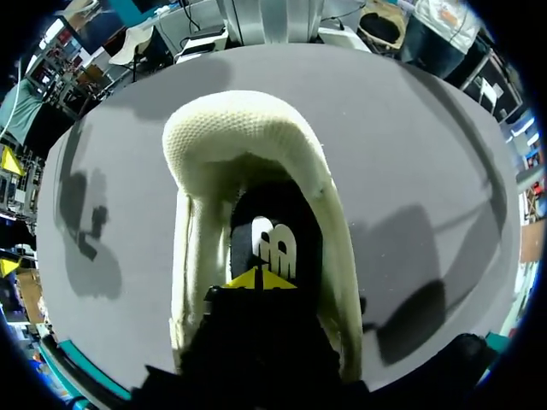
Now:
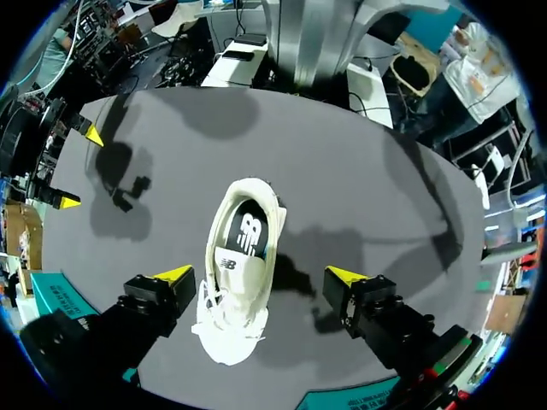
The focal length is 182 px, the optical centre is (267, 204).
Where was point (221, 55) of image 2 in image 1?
[180, 55]
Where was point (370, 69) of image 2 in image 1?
[342, 28]
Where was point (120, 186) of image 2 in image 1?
[82, 227]
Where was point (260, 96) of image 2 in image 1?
[229, 54]
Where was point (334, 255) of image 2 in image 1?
[412, 244]
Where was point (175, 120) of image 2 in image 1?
[127, 120]
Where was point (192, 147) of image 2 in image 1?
[149, 142]
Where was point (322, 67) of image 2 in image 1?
[293, 28]
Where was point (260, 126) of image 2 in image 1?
[240, 84]
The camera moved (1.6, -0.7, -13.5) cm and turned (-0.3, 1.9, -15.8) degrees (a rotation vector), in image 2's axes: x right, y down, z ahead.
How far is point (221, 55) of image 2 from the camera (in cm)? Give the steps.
Match in image 1: (180, 55)
Lens distortion: too large to triangulate
Estimated depth ≈ 63.2 cm
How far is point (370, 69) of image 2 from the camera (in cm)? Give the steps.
Match in image 1: (342, 28)
Lens distortion: too large to triangulate
Estimated depth ≈ 63.4 cm
